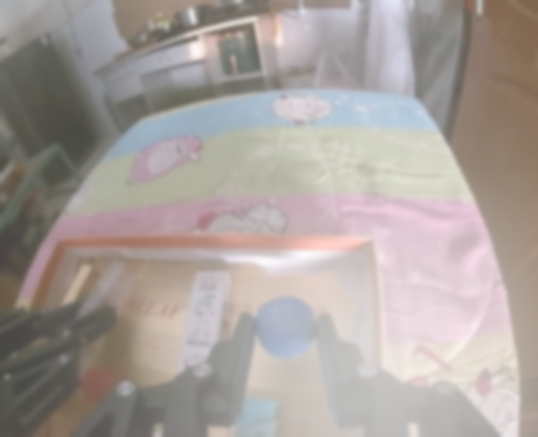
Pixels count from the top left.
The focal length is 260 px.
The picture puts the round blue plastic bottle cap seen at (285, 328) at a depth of 11 centimetres.
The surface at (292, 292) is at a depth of 16 centimetres.
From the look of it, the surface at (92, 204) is 30 centimetres from the camera.
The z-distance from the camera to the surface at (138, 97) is 153 centimetres.
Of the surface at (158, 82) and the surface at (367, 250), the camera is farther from the surface at (158, 82).
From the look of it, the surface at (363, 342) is 13 centimetres from the camera.
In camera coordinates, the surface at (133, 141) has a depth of 40 centimetres.
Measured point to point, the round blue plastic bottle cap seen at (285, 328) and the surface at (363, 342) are 5 centimetres apart.
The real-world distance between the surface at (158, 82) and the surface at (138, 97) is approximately 17 centimetres.
